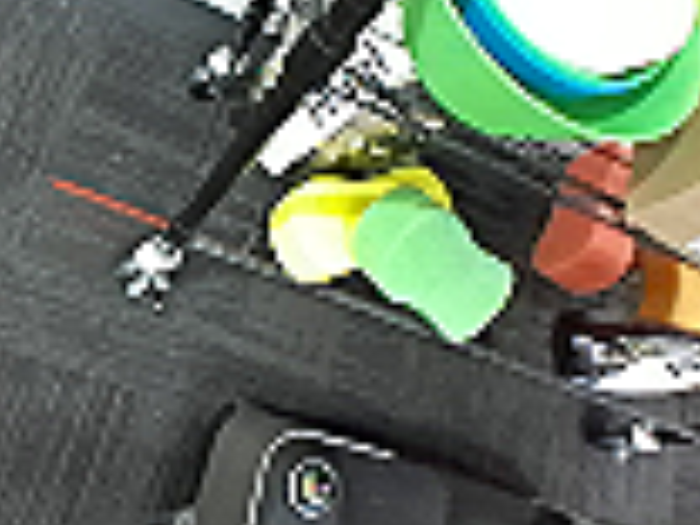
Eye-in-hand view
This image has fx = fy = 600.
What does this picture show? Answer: It shows a blurry, tilted view of several brightly coloured objects and some dark equipment on a dark grey surface.
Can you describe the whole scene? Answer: The view is tilted and blurry, showing a dark grey, streaky surface with a dark bar ending in a shiny piece on the left. Near the middle are a yellow item and a light green item touching each other, with a reddish item to their right and a green and blue rounded object with a white middle at the top right. A dark object with a small round lens-like detail sits at the bottom.
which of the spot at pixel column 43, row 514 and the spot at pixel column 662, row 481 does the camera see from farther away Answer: The spot at pixel column 662, row 481 is deeper.
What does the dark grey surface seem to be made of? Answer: Possibly carpet or woven fabric
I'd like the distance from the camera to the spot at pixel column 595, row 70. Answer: The camera is 35.4 centimetres from the spot at pixel column 595, row 70.
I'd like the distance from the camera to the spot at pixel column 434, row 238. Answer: I'd estimate 64.6 centimetres.
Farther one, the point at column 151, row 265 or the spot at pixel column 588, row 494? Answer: I think the spot at pixel column 588, row 494.
